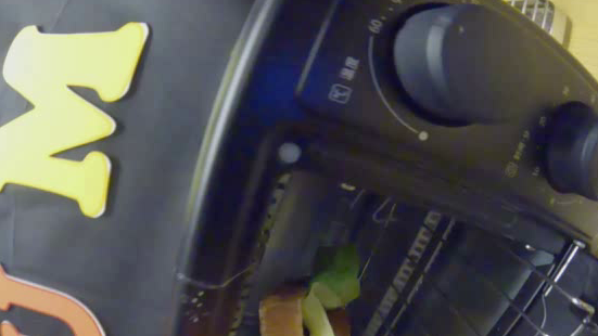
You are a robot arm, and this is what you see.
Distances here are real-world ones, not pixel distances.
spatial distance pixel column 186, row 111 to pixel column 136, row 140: 8.3 centimeters.
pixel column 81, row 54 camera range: 43.4 centimeters.
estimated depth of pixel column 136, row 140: 45.0 centimeters.
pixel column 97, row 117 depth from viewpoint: 44.4 centimeters.
